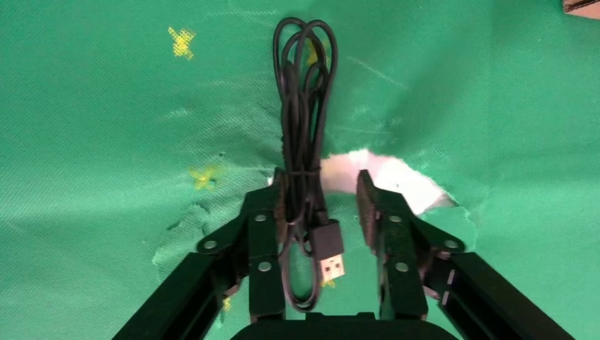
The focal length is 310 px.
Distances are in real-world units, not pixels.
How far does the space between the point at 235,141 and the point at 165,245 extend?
2.81 inches

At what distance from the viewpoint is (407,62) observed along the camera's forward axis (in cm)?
16.6

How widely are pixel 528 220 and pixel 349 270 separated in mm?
115

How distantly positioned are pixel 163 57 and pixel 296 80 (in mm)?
69

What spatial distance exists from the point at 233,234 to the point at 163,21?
4.52 inches

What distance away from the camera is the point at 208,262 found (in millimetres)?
103

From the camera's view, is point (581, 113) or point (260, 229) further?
point (581, 113)

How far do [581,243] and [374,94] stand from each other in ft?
0.546

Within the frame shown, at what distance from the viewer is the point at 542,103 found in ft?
0.580

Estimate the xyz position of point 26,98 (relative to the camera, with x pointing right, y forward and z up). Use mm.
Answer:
(-140, 155, 38)

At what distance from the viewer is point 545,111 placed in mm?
178

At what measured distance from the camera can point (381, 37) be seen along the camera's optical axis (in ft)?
0.535

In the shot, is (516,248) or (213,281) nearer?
(213,281)

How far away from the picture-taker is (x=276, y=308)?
8.4 centimetres

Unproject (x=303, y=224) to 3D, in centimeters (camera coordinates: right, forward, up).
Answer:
(0.1, 17.3, -2.8)

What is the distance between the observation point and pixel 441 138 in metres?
0.175

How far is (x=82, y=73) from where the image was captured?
0.155 meters

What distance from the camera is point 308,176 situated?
164 millimetres

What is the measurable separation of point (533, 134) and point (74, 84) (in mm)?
254

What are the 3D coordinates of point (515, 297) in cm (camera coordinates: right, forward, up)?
(6.2, 8.8, -3.6)
